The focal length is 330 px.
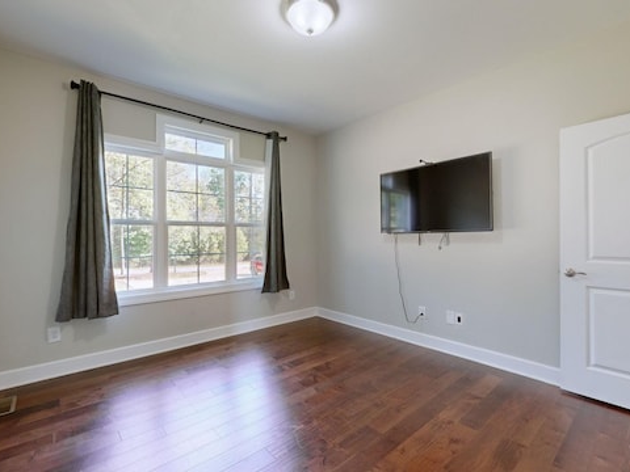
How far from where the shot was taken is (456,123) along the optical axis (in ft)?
10.3

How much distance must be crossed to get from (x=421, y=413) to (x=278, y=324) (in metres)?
2.41

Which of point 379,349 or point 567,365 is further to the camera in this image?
point 379,349

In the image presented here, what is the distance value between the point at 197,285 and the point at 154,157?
139 cm

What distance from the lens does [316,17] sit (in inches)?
81.7

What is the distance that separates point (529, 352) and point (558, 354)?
21cm

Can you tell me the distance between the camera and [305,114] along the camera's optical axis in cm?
395

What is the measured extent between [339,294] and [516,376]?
88.2 inches

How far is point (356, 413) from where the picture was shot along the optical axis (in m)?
2.16

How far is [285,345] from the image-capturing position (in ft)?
11.4

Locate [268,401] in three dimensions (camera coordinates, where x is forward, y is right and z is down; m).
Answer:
(2.33, -0.32, 1.16)

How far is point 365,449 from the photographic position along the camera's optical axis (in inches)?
71.0

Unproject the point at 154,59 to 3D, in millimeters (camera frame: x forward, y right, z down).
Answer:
(2755, -1309, -1443)

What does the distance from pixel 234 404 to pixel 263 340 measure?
1.36 meters

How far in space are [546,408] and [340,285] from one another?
8.51 ft

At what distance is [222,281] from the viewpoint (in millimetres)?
3873

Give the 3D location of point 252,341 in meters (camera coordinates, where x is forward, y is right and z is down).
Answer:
(3.62, -0.67, 1.15)

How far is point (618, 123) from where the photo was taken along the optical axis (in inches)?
84.5

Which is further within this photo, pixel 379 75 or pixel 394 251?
pixel 394 251

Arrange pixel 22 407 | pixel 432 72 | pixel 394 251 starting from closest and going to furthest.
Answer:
pixel 22 407
pixel 432 72
pixel 394 251

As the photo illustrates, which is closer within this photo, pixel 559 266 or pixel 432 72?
pixel 559 266

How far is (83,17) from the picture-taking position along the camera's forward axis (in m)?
2.26

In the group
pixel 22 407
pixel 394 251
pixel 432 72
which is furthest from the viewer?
pixel 394 251
